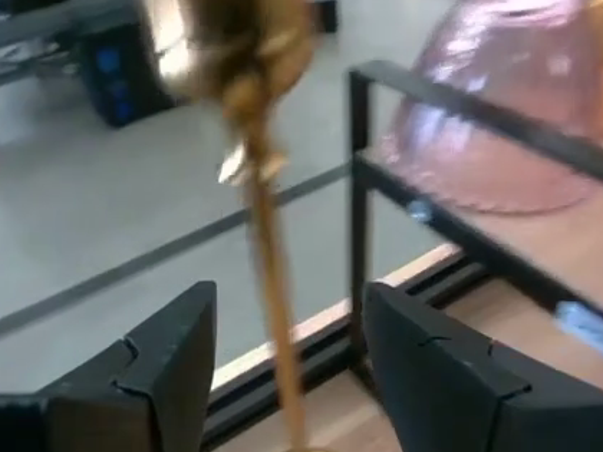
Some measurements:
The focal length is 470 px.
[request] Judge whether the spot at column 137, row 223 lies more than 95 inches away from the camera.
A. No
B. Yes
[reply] A.
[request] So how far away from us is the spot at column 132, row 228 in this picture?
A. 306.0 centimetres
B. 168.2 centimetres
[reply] B.
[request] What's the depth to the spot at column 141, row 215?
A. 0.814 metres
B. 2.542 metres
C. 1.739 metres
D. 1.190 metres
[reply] C.
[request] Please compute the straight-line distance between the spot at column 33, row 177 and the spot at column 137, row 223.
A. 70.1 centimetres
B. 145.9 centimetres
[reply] A.
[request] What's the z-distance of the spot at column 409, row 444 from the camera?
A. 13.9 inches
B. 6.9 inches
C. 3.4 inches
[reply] C.
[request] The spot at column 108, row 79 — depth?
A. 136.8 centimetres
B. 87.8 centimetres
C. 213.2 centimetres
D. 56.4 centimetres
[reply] C.
